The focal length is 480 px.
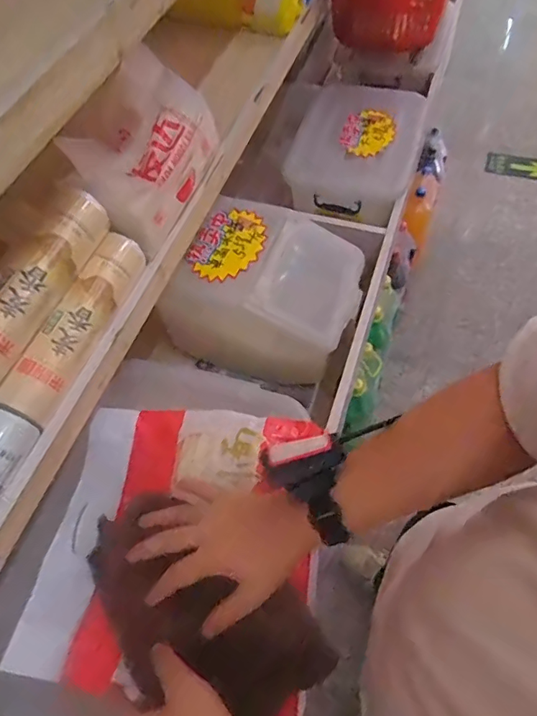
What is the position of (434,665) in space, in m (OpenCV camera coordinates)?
(0.106, 0.197, 0.306)

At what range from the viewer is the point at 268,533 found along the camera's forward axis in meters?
0.435

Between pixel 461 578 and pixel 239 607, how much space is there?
0.186m

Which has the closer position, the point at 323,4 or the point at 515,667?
the point at 515,667

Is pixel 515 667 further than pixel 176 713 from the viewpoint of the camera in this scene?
No

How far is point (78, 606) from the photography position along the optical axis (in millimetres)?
514

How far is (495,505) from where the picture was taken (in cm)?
38.1

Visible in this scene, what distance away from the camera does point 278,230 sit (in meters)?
0.813

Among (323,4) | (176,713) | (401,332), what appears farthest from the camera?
(401,332)

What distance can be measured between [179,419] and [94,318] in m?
0.153

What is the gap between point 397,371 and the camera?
5.350 feet

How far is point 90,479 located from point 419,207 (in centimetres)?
128.7

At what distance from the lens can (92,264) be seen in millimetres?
543

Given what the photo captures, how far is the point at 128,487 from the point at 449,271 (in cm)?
147.3

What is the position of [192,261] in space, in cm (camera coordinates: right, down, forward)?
(-12.3, -15.6, 77.1)

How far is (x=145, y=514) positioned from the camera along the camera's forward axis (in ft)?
1.612

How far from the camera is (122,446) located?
0.592 metres

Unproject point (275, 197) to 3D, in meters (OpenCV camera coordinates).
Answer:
(0.020, -0.440, 1.316)

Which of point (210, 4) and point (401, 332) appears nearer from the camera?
point (210, 4)

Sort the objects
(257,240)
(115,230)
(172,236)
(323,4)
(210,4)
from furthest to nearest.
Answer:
(323,4) > (210,4) > (257,240) > (172,236) > (115,230)

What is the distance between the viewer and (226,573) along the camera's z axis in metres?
0.424

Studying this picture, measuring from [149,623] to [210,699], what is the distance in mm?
88

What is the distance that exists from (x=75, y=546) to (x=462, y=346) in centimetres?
154.6
